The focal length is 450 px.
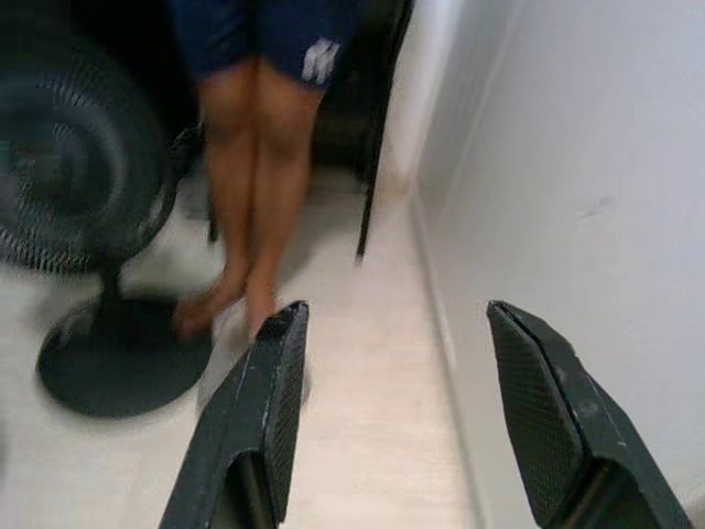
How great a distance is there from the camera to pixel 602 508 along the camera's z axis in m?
0.07

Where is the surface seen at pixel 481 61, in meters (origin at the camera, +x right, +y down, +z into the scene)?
(0.274, -0.425, 0.954)

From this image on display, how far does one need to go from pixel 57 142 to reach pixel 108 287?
296mm

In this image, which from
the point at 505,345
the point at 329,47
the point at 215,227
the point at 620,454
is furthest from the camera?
the point at 215,227

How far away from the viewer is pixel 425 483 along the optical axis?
2.690 feet

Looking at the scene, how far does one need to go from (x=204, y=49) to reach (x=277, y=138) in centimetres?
18.4

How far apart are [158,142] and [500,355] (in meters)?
0.60

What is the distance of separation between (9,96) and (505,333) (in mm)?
678

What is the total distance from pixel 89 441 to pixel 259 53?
0.74 m

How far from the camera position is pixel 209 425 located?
73mm

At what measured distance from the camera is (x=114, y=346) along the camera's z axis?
2.947ft

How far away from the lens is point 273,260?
3.224 ft

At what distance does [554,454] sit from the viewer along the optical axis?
2.97 inches

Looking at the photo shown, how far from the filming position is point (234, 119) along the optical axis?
81.1 cm

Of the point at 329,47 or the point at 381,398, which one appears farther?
the point at 381,398

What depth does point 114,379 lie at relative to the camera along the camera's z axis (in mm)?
853

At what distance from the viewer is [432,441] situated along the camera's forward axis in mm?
879

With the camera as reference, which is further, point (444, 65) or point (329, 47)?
point (444, 65)

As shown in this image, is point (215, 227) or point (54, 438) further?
point (215, 227)

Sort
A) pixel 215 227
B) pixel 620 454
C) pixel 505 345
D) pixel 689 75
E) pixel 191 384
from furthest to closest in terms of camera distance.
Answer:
pixel 215 227, pixel 191 384, pixel 689 75, pixel 505 345, pixel 620 454

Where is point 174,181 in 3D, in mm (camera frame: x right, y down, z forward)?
(-252, -110, 626)

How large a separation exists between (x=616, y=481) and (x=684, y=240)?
435 millimetres

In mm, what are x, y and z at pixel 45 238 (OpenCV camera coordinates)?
(-444, -30, 640)
